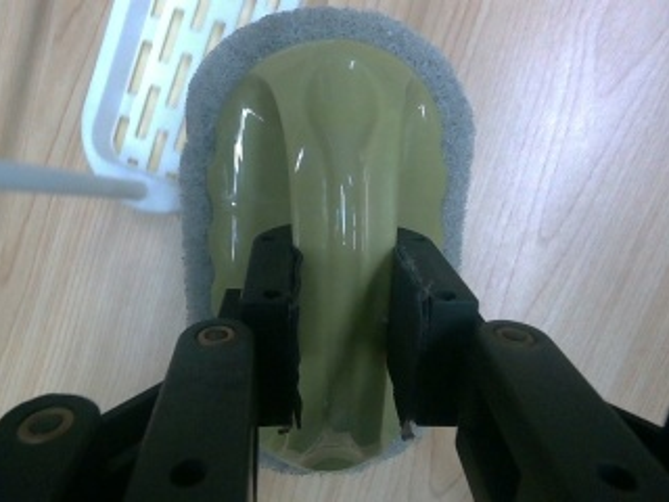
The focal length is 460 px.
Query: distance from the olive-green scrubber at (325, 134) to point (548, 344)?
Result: 5.5 centimeters
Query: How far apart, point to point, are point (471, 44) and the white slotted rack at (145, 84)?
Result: 13.1 centimeters
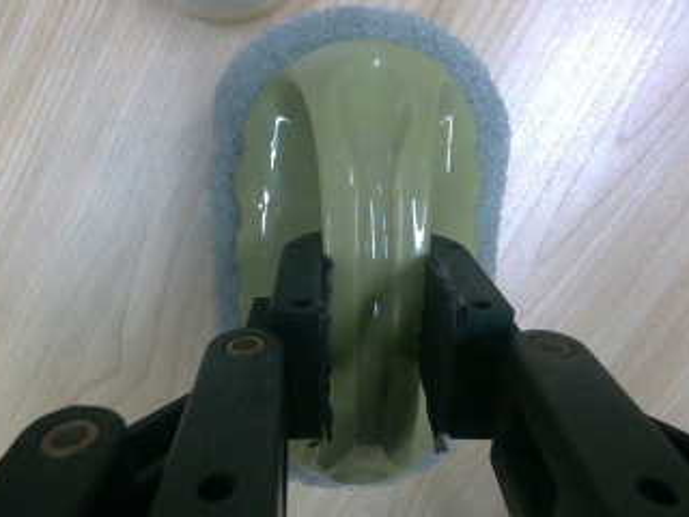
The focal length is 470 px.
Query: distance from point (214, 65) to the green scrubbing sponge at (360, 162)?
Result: 9.8 centimeters
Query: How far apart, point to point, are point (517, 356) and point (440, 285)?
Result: 2.0 centimeters
